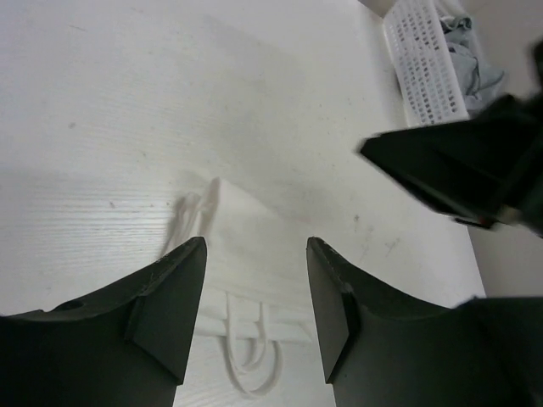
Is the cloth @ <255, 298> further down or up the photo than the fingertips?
down
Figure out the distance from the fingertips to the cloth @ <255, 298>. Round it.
7 inches
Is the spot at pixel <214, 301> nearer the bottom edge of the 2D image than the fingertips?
yes
